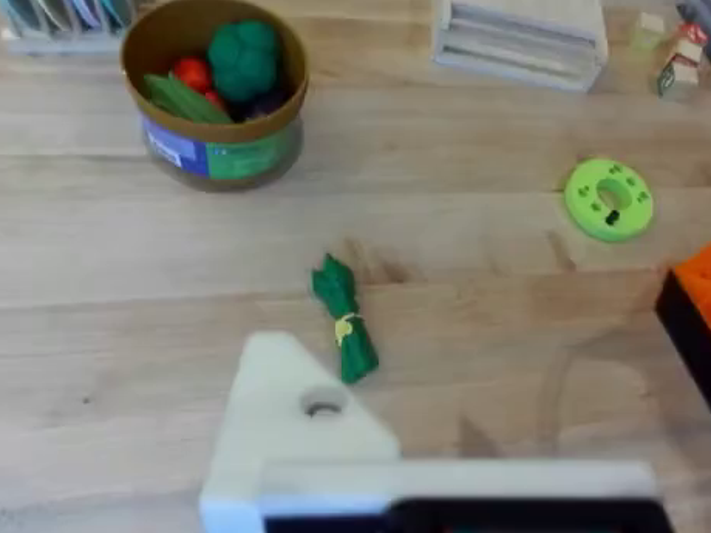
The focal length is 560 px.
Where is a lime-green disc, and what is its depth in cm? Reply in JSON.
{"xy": [608, 192], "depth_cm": 57.9}
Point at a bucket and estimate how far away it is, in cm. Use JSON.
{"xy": [215, 156], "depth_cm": 44.0}
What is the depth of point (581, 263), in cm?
53.7
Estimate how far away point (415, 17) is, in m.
0.64
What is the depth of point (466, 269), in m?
0.51
